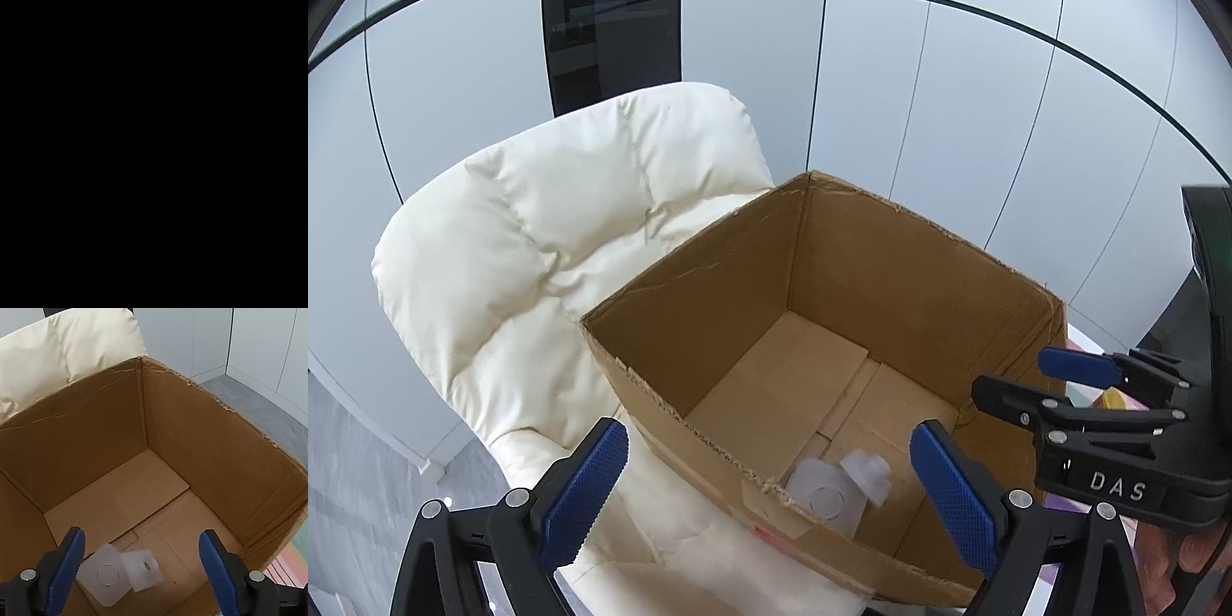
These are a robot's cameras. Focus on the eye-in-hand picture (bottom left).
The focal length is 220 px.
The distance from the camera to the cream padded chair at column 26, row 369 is 0.35 m.
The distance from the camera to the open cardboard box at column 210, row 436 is 0.27 m.
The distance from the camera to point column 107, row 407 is 0.32 m.
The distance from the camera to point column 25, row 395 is 0.37 m.
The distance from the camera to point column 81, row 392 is 0.28 m.
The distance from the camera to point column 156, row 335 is 0.95 m.
